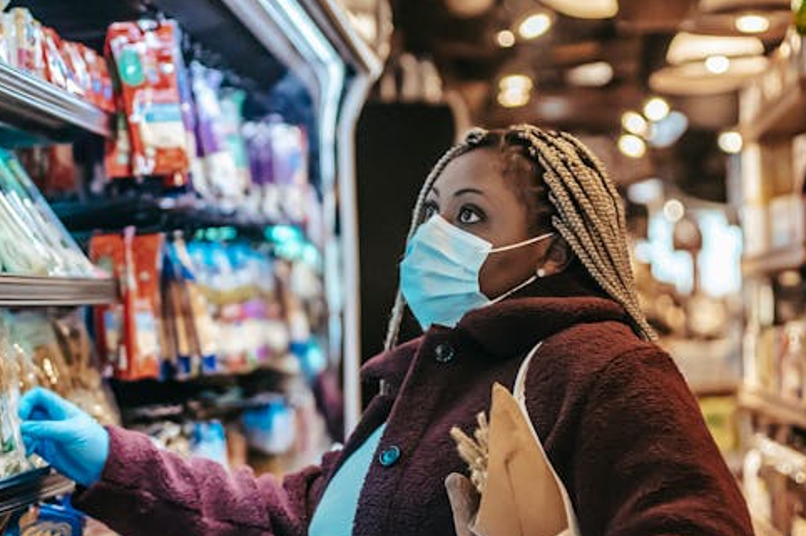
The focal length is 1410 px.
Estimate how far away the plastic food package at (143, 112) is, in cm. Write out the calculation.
Endpoints: (147, 20), (146, 178)
Real span ≈ 33.7 cm
Apparent span = √((147 − 146)² + (178 − 20)²) = 158 px
Distance from the camera = focal length × real span / apparent span = 1410 × 33.7 / 158 = 300.7 cm
